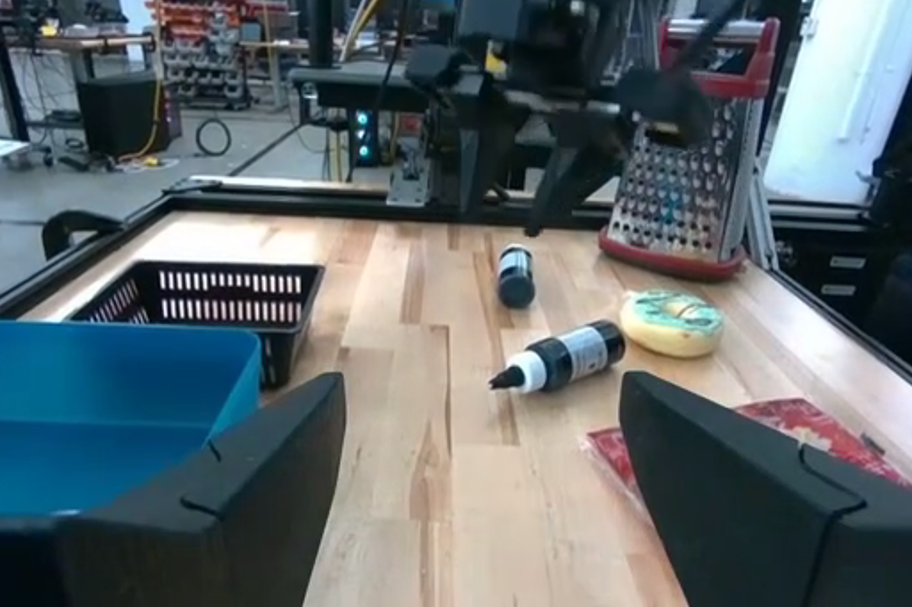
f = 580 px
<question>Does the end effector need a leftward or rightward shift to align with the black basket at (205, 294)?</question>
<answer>left</answer>
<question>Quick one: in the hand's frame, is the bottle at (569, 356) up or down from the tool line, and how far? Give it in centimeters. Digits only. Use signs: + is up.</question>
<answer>-12.6</answer>
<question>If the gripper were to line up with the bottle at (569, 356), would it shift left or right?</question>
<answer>right</answer>
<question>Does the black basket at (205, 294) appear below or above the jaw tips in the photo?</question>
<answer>Above.</answer>
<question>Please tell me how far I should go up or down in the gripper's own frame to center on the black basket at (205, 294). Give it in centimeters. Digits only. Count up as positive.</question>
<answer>-10.6</answer>
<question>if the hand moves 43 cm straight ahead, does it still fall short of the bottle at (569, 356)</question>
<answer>No.</answer>
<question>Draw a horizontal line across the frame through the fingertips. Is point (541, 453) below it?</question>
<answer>Yes.</answer>
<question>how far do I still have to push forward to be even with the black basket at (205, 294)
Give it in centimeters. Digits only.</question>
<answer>34.4</answer>
